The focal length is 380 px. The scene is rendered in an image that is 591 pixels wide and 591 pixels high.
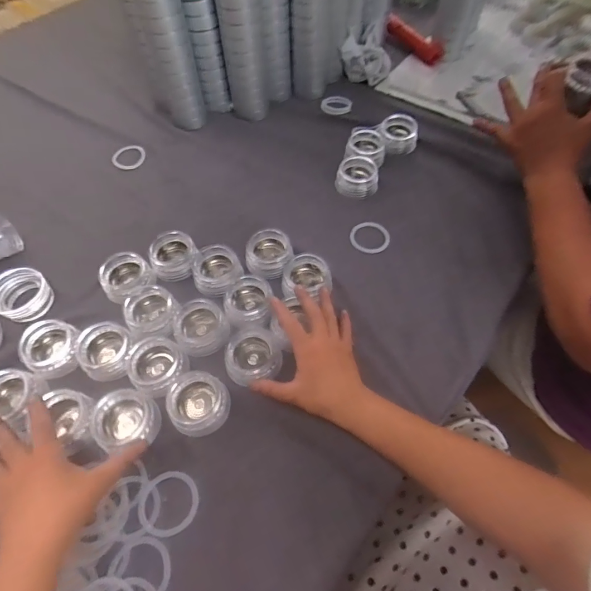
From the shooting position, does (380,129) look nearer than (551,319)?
No

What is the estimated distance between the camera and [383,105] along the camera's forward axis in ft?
2.327

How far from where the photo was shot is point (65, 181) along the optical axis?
2.027 ft

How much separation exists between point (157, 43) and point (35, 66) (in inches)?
20.48

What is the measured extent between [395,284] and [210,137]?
41.5cm

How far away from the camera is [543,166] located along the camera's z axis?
1.497ft

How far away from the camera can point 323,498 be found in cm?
36.9

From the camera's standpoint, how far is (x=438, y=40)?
78.8 centimetres

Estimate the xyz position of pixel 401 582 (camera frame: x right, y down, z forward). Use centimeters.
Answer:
(12.9, 34.8, 46.2)

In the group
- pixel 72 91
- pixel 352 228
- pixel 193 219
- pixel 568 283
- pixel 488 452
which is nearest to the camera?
pixel 488 452

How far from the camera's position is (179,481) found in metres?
0.383

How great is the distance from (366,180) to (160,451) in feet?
1.500

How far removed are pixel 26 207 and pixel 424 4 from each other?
0.977 meters

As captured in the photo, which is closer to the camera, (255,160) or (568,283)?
(568,283)

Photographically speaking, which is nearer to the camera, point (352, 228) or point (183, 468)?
point (183, 468)

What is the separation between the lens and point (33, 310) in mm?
487

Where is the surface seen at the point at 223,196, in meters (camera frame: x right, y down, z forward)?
(-0.118, -0.162, 0.624)

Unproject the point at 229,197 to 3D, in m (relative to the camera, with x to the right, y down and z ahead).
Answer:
(-0.107, -0.161, 0.622)

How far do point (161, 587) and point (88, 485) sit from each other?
0.112 metres

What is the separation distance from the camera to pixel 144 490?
1.240 feet

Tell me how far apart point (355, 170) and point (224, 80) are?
29.1 centimetres

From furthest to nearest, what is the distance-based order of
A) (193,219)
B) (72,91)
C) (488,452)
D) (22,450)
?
(72,91), (193,219), (22,450), (488,452)

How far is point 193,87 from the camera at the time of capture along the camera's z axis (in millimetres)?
636
